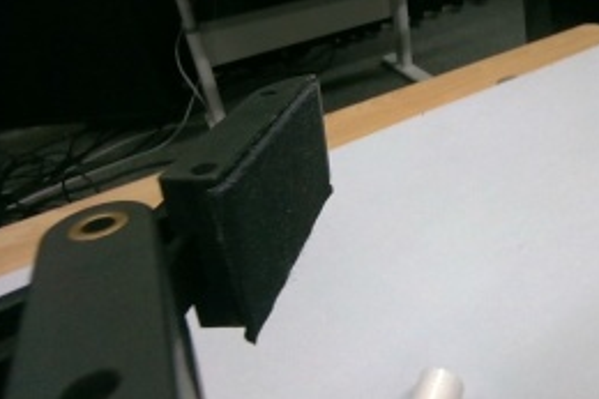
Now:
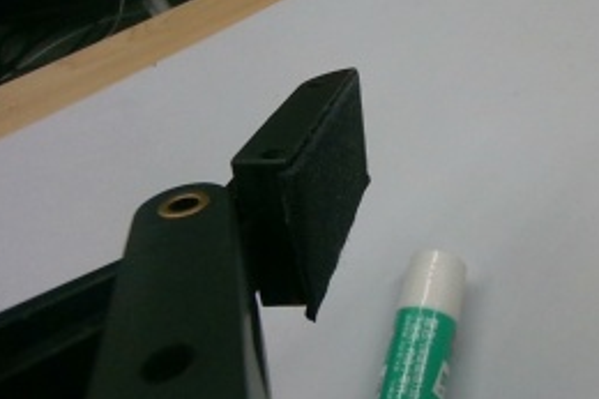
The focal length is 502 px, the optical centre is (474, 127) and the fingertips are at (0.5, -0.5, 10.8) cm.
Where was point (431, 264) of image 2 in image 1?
[436, 382]
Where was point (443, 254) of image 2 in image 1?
[447, 373]
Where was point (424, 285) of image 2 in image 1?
[428, 398]
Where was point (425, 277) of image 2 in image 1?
[429, 393]
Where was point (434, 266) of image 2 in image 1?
[438, 384]
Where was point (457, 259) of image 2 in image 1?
[458, 379]
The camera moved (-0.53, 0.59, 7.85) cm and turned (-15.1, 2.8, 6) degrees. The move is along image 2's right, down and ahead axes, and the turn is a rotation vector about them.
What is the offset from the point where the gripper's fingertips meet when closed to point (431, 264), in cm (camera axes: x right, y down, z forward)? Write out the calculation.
Match in image 1: (436, 382)
Lens distortion: small
Without the rotation = (436, 382) rotated by (15.1, -2.8, -6) degrees = (434, 236)
Shift in y = 236 - 264 = -28 px
Pixels from centre = 236 - 127 = 109 px
Depth = (focal length * move down - pixels from centre * move ahead) / shift = (502 * 0.59 - 109 * 7.85) / (-28) = (296.18 - 855.65) / (-28) = -559.47 / (-28) = 20.0 cm
Right of the camera = (x - centre x) * depth / focal length = (431 - 474) * 20.0 / 502 = -1.7 cm
Down from the camera = (y - centre y) * depth / focal length = (264 - 127) * 20.0 / 502 = 5.5 cm
From the fingertips = (right, down, depth) - fingertips = (-1.7, 5.5, 20.0) - (0.5, -0.5, 10.8) = (-2.2, 6.0, 9.2) cm
Is that point where the fingertips would close? no
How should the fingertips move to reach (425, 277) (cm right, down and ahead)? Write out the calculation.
Match in image 1: (429, 393)
Lens distortion: small
Without the rotation = (429, 393) rotated by (15.1, -2.8, -6) degrees = (429, 246)
Shift in y = 246 - 277 = -31 px
Pixels from centre = 246 - 127 = 119 px
Depth = (focal length * move down - pixels from centre * move ahead) / shift = (502 * 0.59 - 119 * 7.85) / (-31) = (296.18 - 934.15) / (-31) = -637.97 / (-31) = 20.6 cm
Right of the camera = (x - centre x) * depth / focal length = (425 - 474) * 20.6 / 502 = -2.0 cm
Down from the camera = (y - centre y) * depth / focal length = (277 - 127) * 20.6 / 502 = 6.2 cm
From the fingertips = (right, down, depth) - fingertips = (-2.0, 6.2, 20.6) - (0.5, -0.5, 10.8) = (-2.5, 6.7, 9.8) cm
Is that point where the fingertips would close? no
